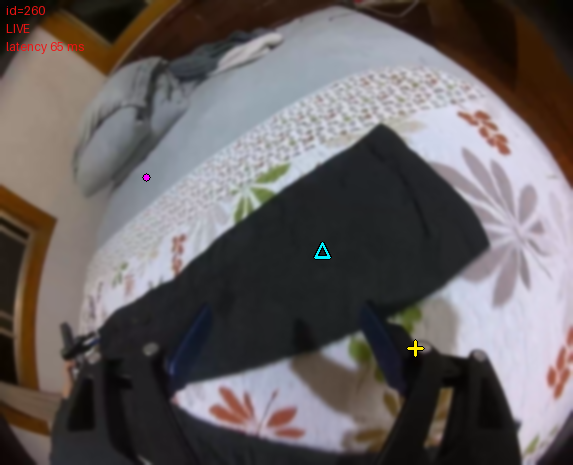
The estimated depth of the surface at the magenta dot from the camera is 73.7 centimeters.
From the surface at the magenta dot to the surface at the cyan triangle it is 83.2 centimeters.
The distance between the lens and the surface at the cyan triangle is 24.5 centimeters.
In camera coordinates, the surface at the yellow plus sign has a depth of 6.6 centimeters.
